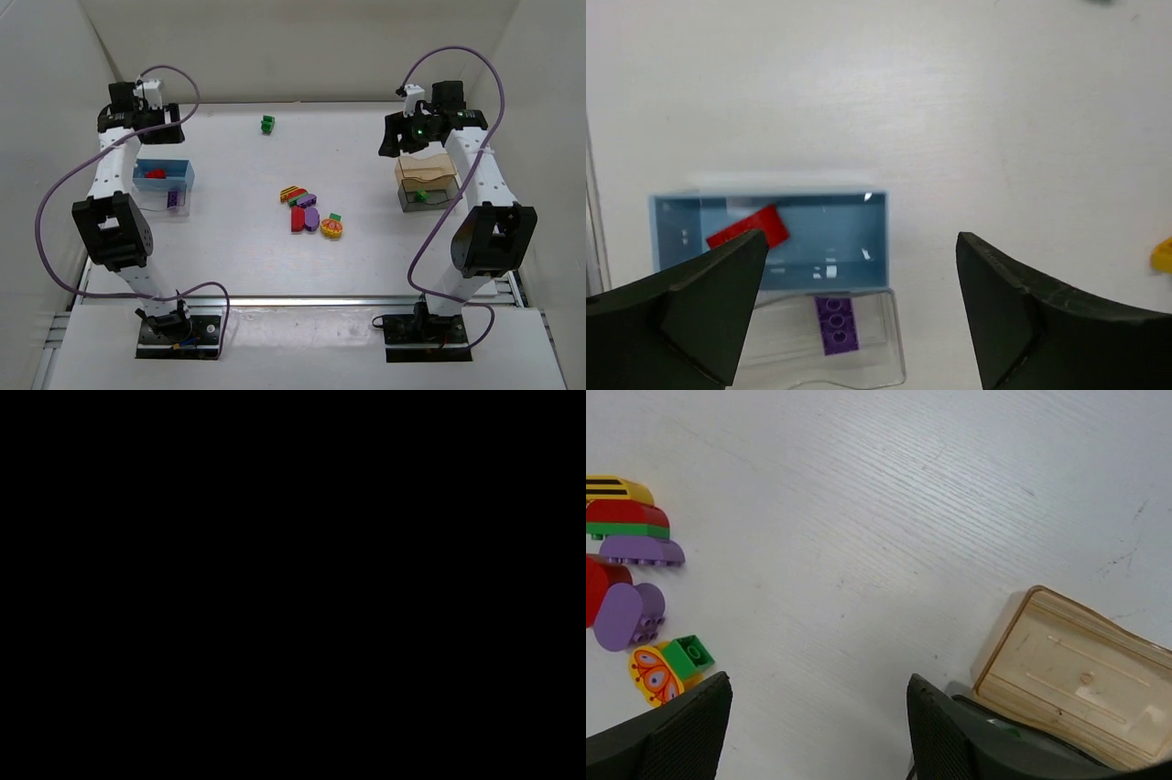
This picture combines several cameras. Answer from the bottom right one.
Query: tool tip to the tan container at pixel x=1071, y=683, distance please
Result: I'd put it at 24.5 cm.
